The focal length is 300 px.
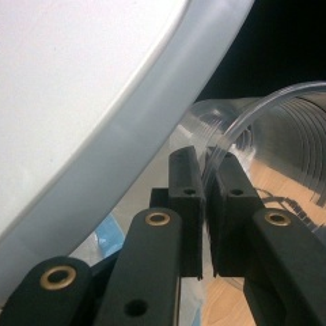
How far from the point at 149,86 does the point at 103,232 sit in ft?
0.300

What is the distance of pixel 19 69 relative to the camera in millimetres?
101

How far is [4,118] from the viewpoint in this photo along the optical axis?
0.098 metres

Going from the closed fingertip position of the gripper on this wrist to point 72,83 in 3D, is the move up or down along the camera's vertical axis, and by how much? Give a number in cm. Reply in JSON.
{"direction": "up", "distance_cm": 3.1}

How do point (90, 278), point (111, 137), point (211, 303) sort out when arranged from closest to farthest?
1. point (90, 278)
2. point (111, 137)
3. point (211, 303)

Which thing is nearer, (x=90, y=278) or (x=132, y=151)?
(x=90, y=278)

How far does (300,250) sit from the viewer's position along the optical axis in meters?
0.060

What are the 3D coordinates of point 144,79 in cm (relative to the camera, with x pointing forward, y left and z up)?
(7.9, 0.5, 2.2)

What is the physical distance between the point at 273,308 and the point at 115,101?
6.3 cm

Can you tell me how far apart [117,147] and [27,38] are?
5.8 centimetres

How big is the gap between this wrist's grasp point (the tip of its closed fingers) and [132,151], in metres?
0.041

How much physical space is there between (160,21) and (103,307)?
0.232 feet

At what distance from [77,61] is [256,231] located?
0.228ft

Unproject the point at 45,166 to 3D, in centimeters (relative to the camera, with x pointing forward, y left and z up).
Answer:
(8.4, 3.3, -0.1)

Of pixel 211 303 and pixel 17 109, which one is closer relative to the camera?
pixel 17 109

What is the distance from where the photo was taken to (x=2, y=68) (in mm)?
106

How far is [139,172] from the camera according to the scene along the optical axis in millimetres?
82

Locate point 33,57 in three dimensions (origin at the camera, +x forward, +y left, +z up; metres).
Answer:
(0.100, 0.043, 0.035)

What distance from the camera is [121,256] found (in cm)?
6.0

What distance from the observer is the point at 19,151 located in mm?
90

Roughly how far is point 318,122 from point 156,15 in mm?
124

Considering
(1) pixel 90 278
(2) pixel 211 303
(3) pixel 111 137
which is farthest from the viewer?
(2) pixel 211 303

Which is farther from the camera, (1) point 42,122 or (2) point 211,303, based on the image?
(2) point 211,303

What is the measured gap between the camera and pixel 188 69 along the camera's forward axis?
0.262 ft

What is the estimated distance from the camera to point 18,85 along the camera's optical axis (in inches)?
3.92

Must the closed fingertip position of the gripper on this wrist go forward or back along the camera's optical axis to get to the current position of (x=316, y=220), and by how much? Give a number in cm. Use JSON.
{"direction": "forward", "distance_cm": 6.6}

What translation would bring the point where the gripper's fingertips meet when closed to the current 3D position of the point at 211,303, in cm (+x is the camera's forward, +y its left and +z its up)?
(26.4, -4.9, -17.4)
